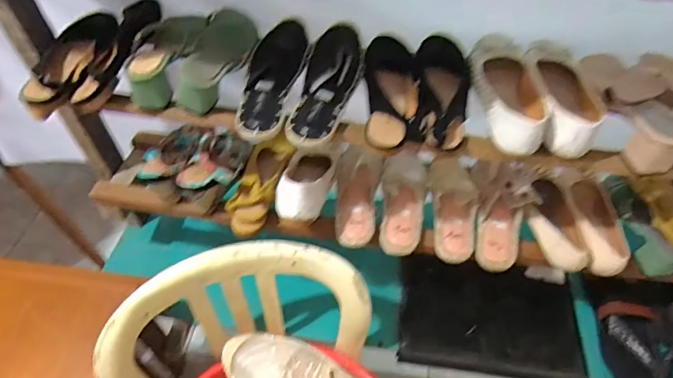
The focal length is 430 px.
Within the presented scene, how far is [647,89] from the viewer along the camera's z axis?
608 millimetres

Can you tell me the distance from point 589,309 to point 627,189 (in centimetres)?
26.7

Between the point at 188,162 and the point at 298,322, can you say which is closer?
the point at 188,162

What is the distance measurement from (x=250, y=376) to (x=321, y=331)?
54.5cm

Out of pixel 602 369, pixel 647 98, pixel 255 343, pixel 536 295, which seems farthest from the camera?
pixel 536 295

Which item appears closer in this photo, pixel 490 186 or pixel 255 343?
pixel 255 343

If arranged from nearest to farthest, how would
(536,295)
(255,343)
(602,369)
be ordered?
1. (255,343)
2. (602,369)
3. (536,295)

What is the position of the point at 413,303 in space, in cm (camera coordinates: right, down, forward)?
(17.4, 25.8, 96.7)

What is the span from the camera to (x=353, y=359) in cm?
79.6

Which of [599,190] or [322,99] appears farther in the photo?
[599,190]

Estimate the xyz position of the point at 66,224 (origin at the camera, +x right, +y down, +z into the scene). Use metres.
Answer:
(-0.746, 0.098, 1.189)

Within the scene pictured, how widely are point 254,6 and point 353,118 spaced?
0.599 metres

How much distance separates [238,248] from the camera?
0.691 meters

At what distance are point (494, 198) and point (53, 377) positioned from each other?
77.6 cm

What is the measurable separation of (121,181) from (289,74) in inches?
17.70

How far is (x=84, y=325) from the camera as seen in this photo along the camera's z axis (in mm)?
706

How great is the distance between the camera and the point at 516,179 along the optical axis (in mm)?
789

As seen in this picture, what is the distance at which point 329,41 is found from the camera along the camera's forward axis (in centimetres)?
64.6

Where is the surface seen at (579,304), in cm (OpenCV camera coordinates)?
(51.4, 24.4, 90.7)

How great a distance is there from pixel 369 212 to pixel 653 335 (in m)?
0.619

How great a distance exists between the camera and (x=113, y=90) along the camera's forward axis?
23.78 inches

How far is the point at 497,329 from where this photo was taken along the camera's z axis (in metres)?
0.995

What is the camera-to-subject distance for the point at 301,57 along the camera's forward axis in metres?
0.656
